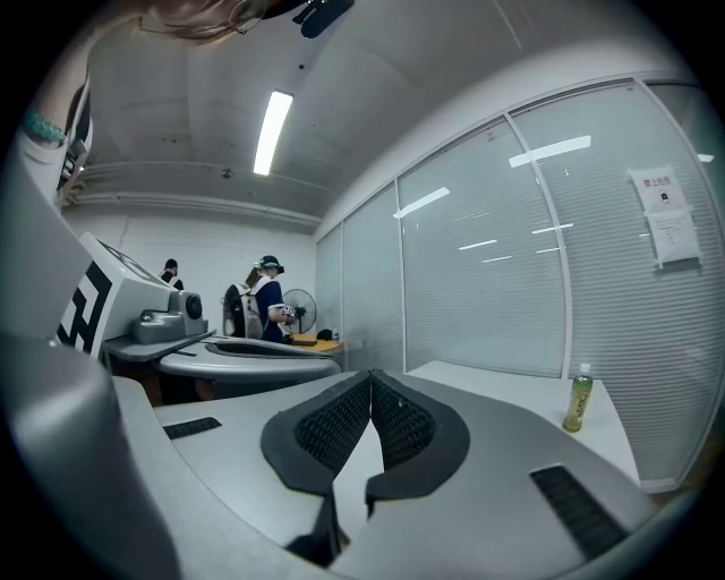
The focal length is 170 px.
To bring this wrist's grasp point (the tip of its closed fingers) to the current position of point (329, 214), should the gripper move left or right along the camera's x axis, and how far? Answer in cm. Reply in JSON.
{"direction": "left", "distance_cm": 66.8}

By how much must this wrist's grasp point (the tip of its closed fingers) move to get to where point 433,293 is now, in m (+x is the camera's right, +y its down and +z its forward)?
(0.484, -0.013, 1.078)

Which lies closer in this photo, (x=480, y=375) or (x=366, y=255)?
(x=480, y=375)

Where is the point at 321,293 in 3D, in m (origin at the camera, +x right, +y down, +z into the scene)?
(-0.800, 0.096, 2.920)

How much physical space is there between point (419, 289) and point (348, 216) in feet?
5.09

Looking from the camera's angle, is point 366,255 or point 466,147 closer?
point 466,147

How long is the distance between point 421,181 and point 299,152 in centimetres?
235.4

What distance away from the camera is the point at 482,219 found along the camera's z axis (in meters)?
0.90

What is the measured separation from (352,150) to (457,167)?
6.815ft

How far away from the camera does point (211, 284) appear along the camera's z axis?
2330 millimetres

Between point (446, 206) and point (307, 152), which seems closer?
point (446, 206)

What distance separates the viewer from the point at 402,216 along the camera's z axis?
145.6cm

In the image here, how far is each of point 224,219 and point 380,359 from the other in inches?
141.00

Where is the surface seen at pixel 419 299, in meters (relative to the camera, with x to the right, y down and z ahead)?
(0.404, 0.086, 1.277)

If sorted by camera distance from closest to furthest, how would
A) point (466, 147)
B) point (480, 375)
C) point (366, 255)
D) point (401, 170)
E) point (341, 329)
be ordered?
point (480, 375), point (466, 147), point (401, 170), point (366, 255), point (341, 329)

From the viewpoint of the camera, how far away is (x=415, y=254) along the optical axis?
1331 millimetres

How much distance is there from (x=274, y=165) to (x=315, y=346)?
317.3 centimetres

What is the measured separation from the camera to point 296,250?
3.27m

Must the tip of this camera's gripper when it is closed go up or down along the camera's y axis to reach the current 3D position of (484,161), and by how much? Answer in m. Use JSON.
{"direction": "up", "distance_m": 0.902}

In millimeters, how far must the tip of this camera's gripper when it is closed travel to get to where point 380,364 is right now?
1650

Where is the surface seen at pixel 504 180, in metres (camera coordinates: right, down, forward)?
(0.831, -0.652, 0.764)

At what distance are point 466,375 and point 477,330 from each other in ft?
0.91

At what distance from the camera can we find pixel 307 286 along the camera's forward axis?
326.7 cm

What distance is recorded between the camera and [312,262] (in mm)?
3396

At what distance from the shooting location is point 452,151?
1031mm

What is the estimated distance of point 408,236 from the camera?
4.591 ft

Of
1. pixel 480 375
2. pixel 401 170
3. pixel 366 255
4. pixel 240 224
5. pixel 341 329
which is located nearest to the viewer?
pixel 480 375
